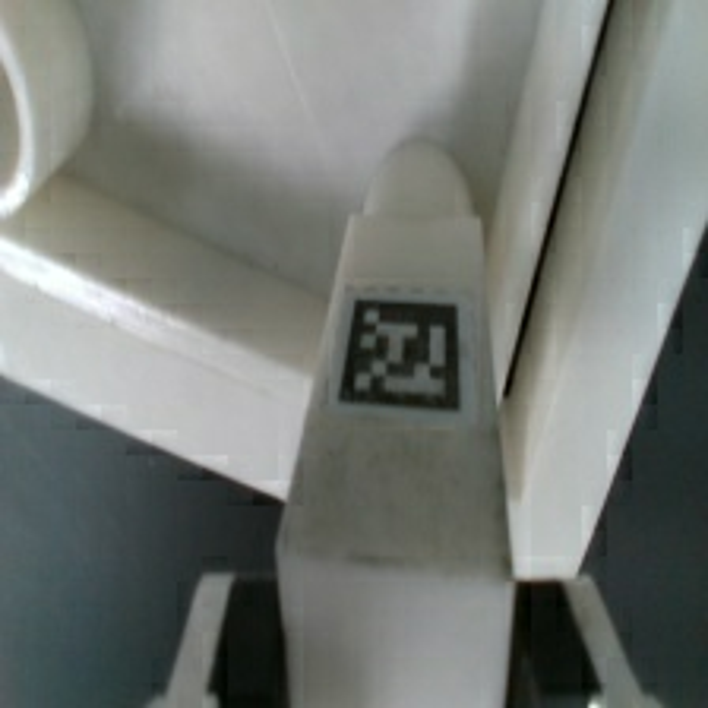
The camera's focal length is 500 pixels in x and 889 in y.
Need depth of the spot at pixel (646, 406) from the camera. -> approx. 15.5 centimeters
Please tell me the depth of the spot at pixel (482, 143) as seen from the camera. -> approx. 13.7 centimeters
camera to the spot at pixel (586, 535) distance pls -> approx. 13.6 centimeters
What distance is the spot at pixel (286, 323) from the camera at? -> approx. 14.6 centimeters
